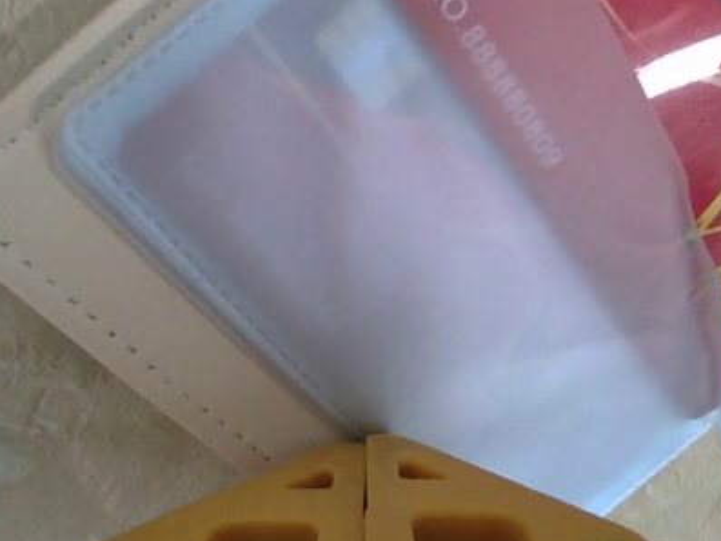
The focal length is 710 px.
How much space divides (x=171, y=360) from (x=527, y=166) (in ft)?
0.161

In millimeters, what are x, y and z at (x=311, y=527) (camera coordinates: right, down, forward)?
(-5, 25, 73)

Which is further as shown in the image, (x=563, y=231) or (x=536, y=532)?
(x=563, y=231)

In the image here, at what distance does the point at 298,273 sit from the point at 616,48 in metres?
0.045

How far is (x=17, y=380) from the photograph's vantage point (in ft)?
0.280

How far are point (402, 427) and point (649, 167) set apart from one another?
0.046 meters

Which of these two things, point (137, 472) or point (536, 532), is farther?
point (137, 472)

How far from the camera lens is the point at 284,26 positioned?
2.90 inches

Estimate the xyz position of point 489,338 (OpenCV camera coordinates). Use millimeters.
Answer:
(17, 9, 95)

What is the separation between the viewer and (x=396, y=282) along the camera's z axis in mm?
89

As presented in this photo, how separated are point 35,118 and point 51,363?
31mm

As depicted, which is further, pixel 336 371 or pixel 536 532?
pixel 336 371

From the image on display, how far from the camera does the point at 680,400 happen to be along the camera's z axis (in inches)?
4.31

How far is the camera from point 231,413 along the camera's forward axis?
0.089 meters

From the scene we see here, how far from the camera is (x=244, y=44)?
7.3 cm

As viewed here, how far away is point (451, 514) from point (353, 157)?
0.130ft

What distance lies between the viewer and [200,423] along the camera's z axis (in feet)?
0.290

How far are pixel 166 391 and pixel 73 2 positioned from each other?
0.148 ft

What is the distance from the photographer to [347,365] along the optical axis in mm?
91

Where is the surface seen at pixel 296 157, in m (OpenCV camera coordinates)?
(-0.007, -0.013, 0.080)

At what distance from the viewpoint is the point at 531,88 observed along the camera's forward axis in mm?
82
